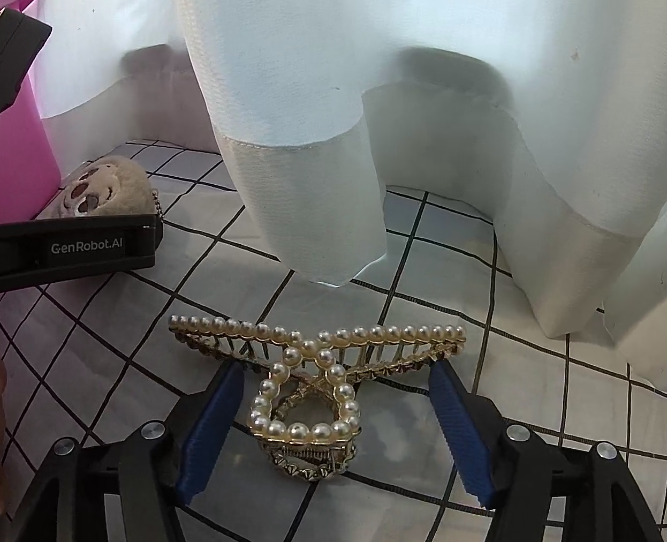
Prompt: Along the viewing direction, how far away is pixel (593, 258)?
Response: Approx. 9.5 cm

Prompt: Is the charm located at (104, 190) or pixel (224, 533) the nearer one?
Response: Pixel (224, 533)

